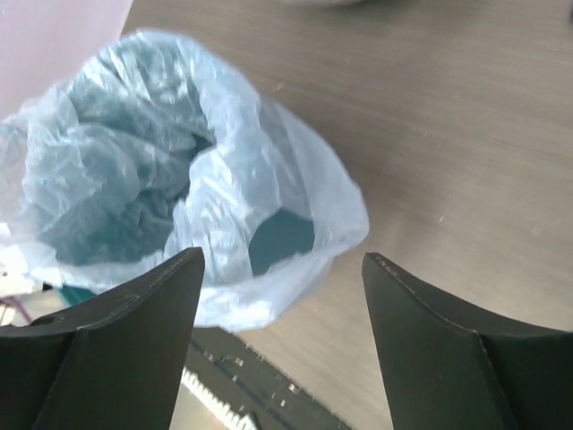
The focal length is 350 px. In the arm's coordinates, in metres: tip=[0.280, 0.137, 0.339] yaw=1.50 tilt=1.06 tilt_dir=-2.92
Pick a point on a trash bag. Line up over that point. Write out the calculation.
Trash bag: at (179, 188)
Going straight down, the gripper lands at: (334, 257)
Gap right in the picture: about -0.247 m
Gap up in the picture: about 0.083 m
Picture right, in the arm's axes = (cos(yaw), sin(yaw)) = (cos(1.50), sin(1.50)) = (0.071, 0.997)
Picture up, in the arm's axes = (-sin(yaw), cos(yaw)) = (-0.997, 0.071)
Move = gap right * picture right + gap up * picture up = -0.247 * (0.071, 0.997) + 0.083 * (-0.997, 0.071) = (-0.100, -0.240) m
New position = tip + move = (0.280, 0.137) + (-0.100, -0.240) = (0.180, -0.103) m
Length of the move = sqrt((-0.100)^2 + (-0.240)^2) = 0.260 m
Lined up to begin with (within 0.02 m)? 0.260 >= 0.02, so no
